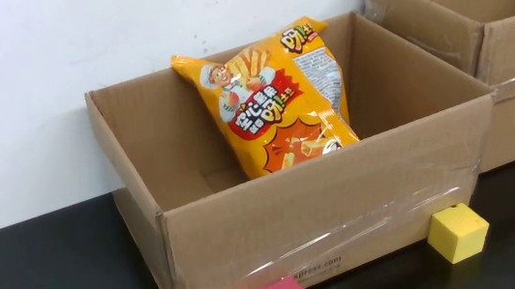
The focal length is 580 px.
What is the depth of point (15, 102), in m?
0.589
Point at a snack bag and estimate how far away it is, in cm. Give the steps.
Location: (278, 105)
Edges: (213, 117), (343, 78)
Apparent size = sqrt((343 - 213)^2 + (117 - 78)^2) = 136 px
Real size ≈ 13.5 cm
Distance = focal length * real size / apparent size = 580 * 13.5 / 136 = 57.6 cm
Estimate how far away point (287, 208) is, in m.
0.464
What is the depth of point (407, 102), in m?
0.600
